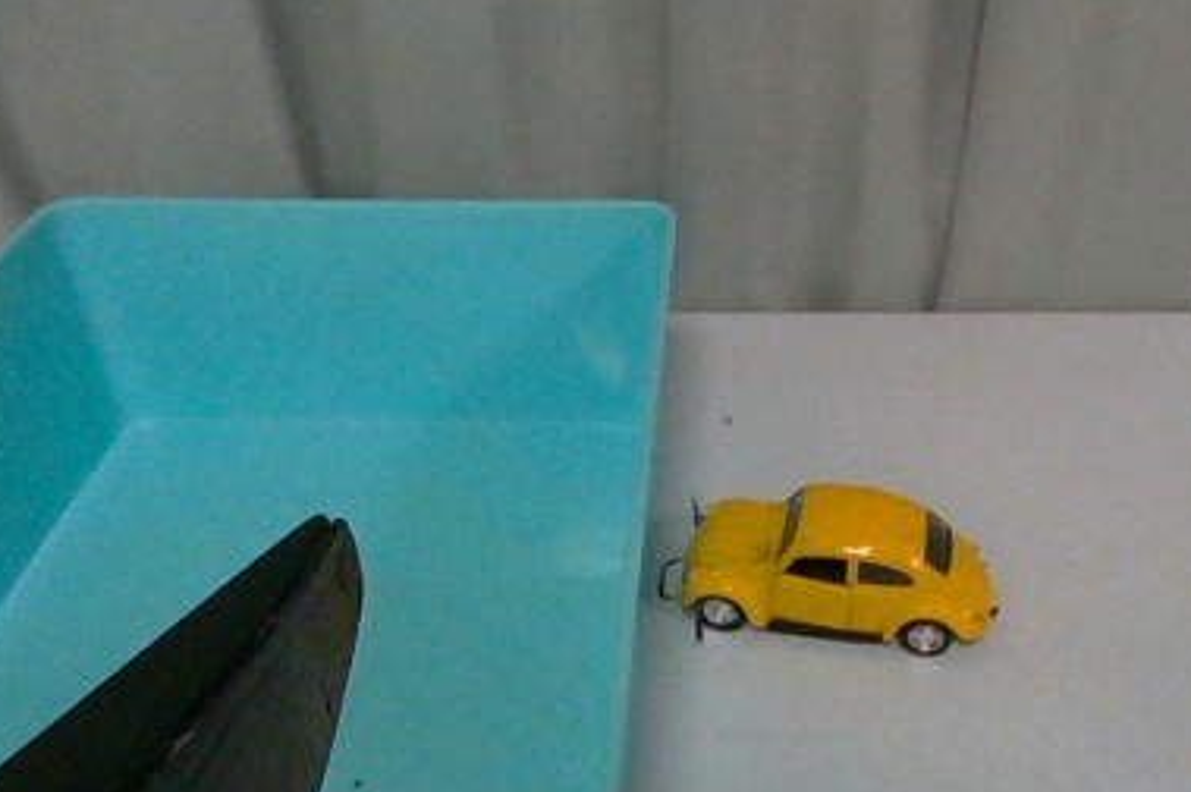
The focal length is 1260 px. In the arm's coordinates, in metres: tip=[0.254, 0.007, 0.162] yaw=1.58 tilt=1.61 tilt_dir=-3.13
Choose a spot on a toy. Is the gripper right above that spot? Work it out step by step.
Toy: pixel (843, 570)
Where the gripper would land: below the picture
Gap right in the picture ~ 0.033 m
Gap up in the picture ~ 0.247 m
Picture right, in the arm's axes = (cos(yaw), sin(yaw)) = (cos(1.58), sin(1.58)) = (-0.009, 1.000)
Picture up, in the arm's axes = (-sin(yaw), cos(yaw)) = (-1.000, -0.009)
Move = gap right * picture right + gap up * picture up = 0.033 * (-0.009, 1.000) + 0.247 * (-1.000, -0.009) = (-0.247, 0.031) m
Target = tip + move = (0.254, 0.007) + (-0.247, 0.031) = (0.007, 0.038) m
Length of the move = sqrt((-0.247)**2 + 0.031**2) = 0.249 m
Lined up (within 0.02 m)? 0.249 >= 0.02, so no
